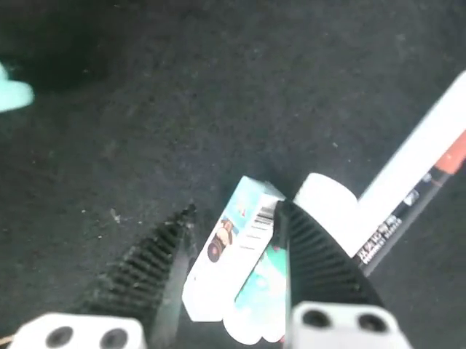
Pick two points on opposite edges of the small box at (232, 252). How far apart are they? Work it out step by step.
Physical span ≈ 2.2 cm
Edge pixels: (207, 238), (254, 265)
Span in the image = √((254 − 207)² + (265 − 238)²) = 54 px
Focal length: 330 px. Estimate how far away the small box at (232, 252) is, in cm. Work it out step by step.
Depth = focal length × physical span ÷ span in the image = 330 × 2.2 ÷ 54 = 13.4 cm
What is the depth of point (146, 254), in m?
0.101
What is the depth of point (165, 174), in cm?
13.0
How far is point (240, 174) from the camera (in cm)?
12.9
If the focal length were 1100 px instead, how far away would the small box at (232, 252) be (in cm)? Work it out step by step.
Depth = focal length × physical span ÷ span in the image = 1100 × 2.2 ÷ 54 = 44.8 cm
